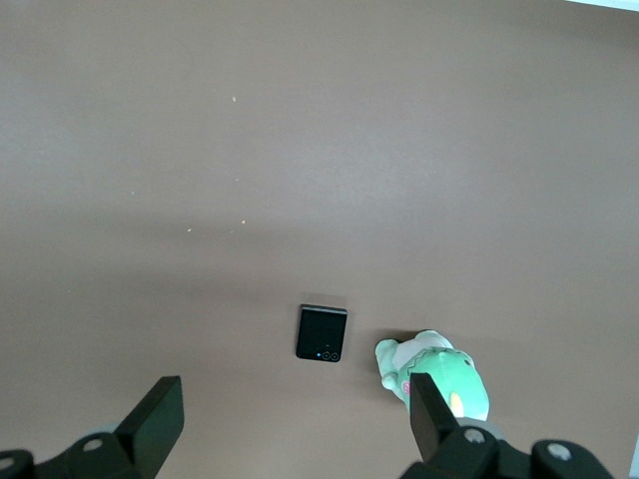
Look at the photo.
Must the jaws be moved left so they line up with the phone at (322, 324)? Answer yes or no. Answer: No
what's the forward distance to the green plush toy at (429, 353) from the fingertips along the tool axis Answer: Approx. 298 millimeters
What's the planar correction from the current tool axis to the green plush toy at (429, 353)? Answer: 146 millimeters to the right; 114 millimeters down
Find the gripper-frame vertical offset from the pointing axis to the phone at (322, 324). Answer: 119 millimeters down
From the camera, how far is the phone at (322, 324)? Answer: Approx. 596 millimeters
